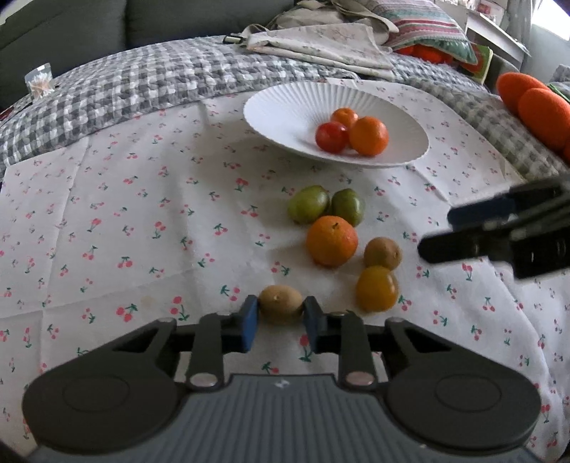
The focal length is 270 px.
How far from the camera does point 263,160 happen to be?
269 millimetres

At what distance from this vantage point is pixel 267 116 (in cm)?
28.1

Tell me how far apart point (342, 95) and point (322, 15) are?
0.464 meters

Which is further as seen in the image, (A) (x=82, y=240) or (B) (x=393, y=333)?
(A) (x=82, y=240)

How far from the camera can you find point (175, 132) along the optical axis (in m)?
0.309

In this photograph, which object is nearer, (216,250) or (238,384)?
(238,384)

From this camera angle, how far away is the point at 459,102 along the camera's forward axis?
0.363 m

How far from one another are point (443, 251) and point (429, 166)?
0.214m

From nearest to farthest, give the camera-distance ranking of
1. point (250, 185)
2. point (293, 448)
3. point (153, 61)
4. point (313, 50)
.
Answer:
point (293, 448), point (250, 185), point (153, 61), point (313, 50)

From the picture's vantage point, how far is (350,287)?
18.1 centimetres

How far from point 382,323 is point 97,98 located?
0.484m

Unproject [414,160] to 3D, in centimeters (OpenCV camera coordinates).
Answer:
(12.4, -7.4, 21.8)

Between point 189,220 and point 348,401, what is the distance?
0.196 meters

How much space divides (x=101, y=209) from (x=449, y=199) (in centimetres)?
36.7

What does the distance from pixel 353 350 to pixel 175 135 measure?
325 millimetres

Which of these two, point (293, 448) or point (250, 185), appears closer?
point (293, 448)

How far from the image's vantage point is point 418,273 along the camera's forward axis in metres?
0.189

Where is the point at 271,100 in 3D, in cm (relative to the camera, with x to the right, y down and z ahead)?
(-1.3, -17.3, 30.1)

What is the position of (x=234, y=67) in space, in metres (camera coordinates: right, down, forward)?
(-0.079, -0.289, 0.375)

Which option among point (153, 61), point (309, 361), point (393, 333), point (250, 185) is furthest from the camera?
point (153, 61)

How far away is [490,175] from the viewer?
0.921 feet

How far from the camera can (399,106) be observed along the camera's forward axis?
38.2 centimetres

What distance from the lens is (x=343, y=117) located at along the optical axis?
292mm
